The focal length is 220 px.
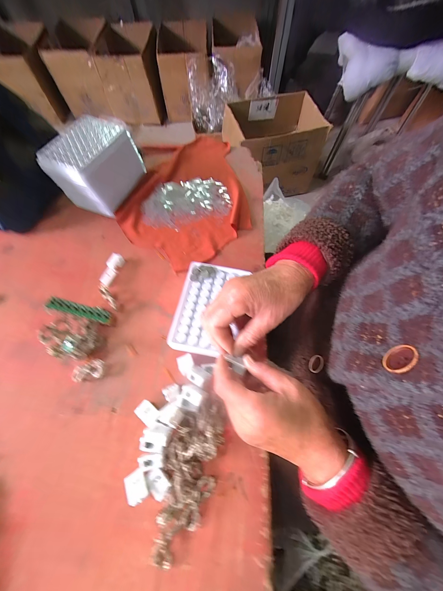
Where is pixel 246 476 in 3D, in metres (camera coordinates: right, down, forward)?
(0.029, 0.212, 0.258)

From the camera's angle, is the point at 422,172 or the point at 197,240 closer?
the point at 422,172

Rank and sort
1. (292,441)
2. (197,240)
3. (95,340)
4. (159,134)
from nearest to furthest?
1. (292,441)
2. (95,340)
3. (197,240)
4. (159,134)

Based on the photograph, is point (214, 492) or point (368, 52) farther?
point (368, 52)

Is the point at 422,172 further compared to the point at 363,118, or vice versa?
the point at 363,118

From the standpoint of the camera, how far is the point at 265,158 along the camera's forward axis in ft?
2.997

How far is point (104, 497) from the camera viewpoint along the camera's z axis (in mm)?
248

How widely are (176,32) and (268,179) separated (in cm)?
89.1

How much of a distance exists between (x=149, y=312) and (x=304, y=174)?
1058 mm

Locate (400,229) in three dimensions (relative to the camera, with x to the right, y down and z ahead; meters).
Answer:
(0.148, -0.054, 0.186)

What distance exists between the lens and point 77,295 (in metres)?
0.359

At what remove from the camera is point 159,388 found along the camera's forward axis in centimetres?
29.7

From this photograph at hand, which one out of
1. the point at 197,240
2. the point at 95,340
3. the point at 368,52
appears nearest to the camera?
the point at 95,340

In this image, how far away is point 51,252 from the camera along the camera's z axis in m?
0.387

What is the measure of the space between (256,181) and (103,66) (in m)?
1.163

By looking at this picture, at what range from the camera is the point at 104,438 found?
273mm

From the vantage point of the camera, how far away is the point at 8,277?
1.213ft

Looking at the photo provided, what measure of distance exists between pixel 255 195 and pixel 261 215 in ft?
0.179

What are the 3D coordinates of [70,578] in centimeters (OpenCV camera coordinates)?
(-15.5, 29.0, 22.3)

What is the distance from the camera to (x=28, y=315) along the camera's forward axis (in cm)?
34.2

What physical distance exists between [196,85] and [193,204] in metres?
0.940

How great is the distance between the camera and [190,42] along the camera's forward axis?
108.6 centimetres

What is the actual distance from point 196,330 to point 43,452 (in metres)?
0.235
